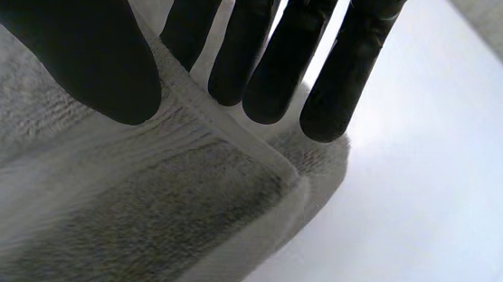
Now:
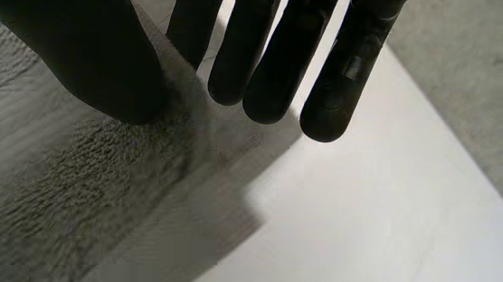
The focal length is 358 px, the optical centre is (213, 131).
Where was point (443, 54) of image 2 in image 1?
out of view
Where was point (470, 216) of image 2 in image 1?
out of view
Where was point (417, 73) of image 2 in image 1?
[502, 51]
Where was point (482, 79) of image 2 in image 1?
out of view
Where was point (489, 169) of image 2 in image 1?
out of view
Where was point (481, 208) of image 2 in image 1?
out of view
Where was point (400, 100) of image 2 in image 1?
[482, 82]
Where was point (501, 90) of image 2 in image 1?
out of view
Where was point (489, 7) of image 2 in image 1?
out of view
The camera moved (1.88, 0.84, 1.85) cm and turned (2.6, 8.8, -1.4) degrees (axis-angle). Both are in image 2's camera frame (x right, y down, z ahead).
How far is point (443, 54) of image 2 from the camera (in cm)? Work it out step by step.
Same point in image 1: out of view, so can't triangulate
Depth ≈ 54.9 cm
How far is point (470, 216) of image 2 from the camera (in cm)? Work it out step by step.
Same point in image 1: out of view, so can't triangulate
Depth ≈ 46.7 cm
